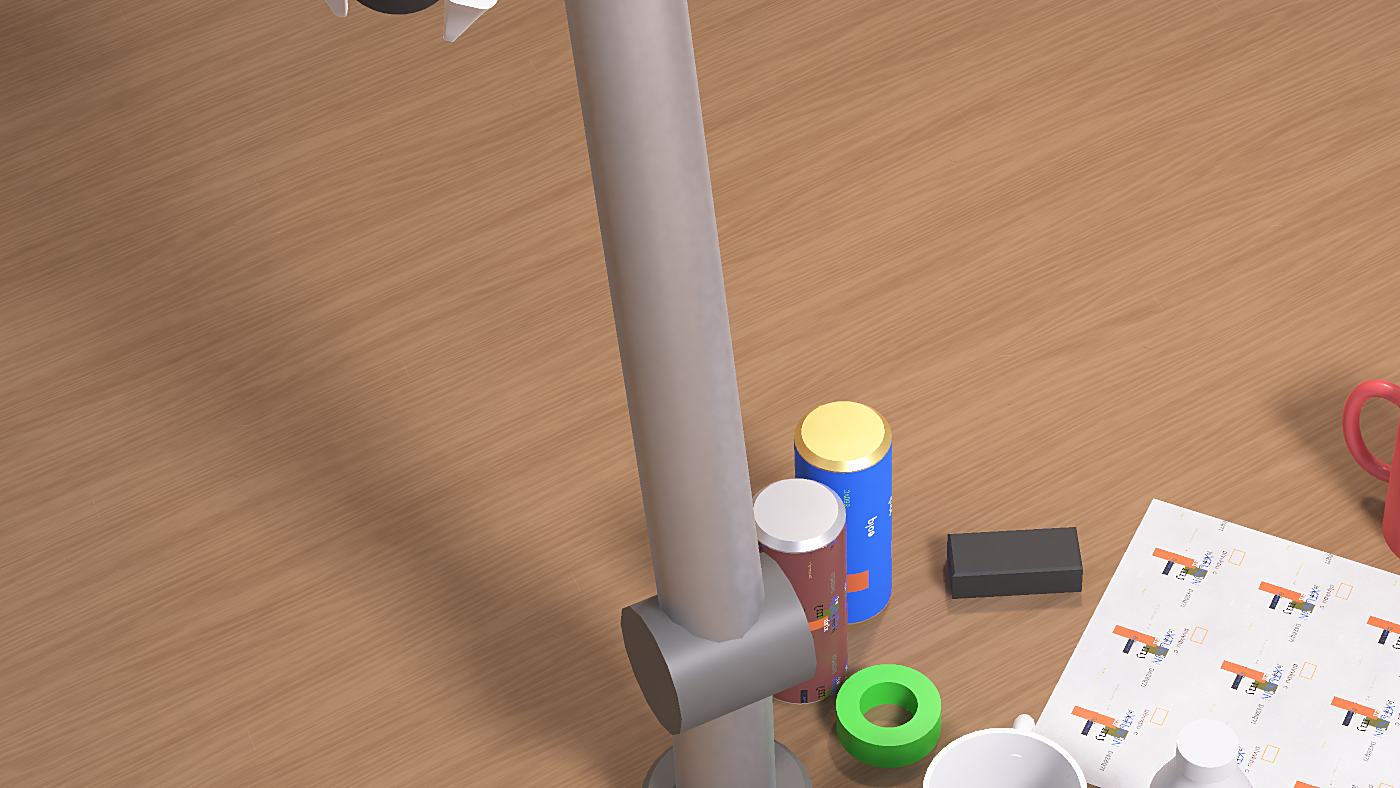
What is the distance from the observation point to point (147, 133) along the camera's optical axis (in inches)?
86.04

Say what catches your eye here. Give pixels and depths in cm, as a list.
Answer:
- block (1014,562): 186.0 cm
- can (863,485): 177.8 cm

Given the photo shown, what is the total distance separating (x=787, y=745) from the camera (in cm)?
180.3

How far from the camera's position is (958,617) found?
6.110 ft

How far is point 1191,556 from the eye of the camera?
1.887 meters

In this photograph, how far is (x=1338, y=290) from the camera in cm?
203.5

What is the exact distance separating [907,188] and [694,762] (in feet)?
1.818

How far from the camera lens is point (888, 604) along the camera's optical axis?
1.871m

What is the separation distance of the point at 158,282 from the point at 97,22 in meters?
0.273

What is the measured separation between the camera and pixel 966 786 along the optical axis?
1.692 metres

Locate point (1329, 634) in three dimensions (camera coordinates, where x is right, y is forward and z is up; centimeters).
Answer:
(35.2, 184.2, -13.4)

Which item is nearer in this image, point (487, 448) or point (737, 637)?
point (737, 637)

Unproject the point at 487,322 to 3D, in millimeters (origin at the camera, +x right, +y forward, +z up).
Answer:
(-132, 2046, 44)

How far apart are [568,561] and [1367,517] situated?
462 millimetres

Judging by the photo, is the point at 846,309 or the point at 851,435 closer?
the point at 851,435

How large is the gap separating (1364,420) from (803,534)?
413 millimetres

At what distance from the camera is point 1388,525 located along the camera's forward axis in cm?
187.9

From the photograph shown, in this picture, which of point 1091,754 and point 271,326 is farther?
point 271,326
